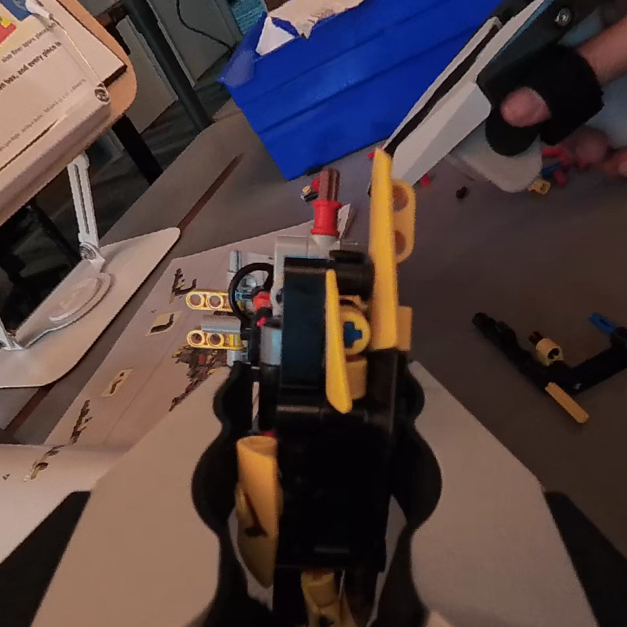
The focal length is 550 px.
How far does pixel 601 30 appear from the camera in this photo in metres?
0.267

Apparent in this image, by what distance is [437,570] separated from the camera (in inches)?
2.83

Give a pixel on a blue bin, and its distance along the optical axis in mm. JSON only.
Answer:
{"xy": [387, 66], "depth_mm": 496}

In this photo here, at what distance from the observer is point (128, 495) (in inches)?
3.48

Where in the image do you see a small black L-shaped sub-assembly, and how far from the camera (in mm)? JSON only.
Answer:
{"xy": [556, 355], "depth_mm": 235}

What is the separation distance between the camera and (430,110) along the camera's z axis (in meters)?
0.309

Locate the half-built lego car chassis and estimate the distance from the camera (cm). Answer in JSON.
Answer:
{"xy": [323, 474], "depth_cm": 9.7}

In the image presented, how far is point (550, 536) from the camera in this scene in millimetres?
79

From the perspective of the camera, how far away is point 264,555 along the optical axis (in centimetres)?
9.7

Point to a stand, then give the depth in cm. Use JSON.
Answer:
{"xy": [93, 297], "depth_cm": 55.5}

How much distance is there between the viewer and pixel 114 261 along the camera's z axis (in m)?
0.626
